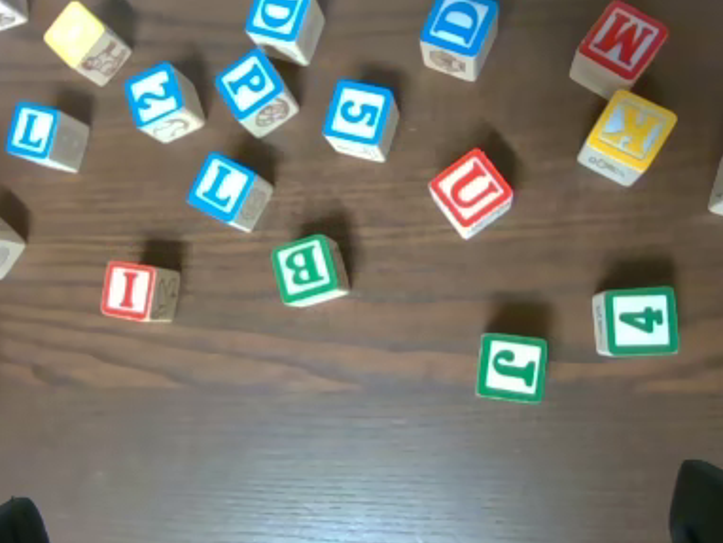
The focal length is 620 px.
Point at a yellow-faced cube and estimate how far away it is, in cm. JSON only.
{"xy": [633, 129], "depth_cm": 28.2}
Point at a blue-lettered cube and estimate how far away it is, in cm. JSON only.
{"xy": [460, 27], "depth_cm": 30.0}
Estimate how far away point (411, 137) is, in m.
0.335
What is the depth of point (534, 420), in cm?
31.4
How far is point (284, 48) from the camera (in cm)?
32.7
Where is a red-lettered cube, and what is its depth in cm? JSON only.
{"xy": [472, 193], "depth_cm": 29.6}
